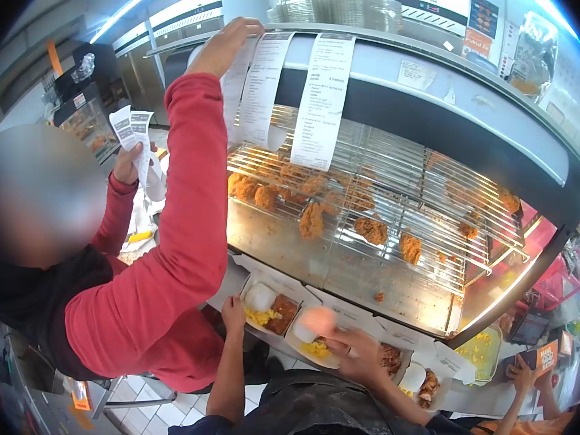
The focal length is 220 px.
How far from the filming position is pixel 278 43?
26.5cm

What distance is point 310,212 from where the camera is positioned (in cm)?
57.9

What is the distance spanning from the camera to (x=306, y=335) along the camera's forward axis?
559mm

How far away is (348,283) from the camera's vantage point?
550mm

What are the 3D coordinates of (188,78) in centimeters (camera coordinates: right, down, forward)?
(-12.3, -17.0, 21.3)

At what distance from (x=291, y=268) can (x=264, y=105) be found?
1.340 feet

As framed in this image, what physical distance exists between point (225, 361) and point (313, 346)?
248mm

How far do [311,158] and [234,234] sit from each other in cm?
43.3

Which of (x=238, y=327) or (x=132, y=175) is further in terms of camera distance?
(x=238, y=327)

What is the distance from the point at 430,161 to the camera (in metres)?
0.408

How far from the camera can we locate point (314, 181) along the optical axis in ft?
2.129

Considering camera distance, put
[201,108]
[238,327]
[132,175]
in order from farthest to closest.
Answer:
[238,327] → [132,175] → [201,108]

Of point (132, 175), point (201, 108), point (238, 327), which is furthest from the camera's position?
point (238, 327)

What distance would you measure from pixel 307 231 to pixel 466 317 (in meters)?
0.559

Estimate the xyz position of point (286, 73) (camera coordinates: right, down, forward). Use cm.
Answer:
(-0.5, -21.1, 27.8)

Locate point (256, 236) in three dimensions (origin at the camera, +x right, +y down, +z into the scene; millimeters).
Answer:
(-99, 55, 649)

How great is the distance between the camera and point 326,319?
0.356m

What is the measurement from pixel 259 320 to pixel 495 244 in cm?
69.7

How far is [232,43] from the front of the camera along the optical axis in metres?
0.225

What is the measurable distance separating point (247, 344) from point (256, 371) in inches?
16.58

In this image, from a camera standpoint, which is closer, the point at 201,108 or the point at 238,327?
the point at 201,108

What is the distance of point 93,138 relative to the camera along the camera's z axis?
106.9 cm
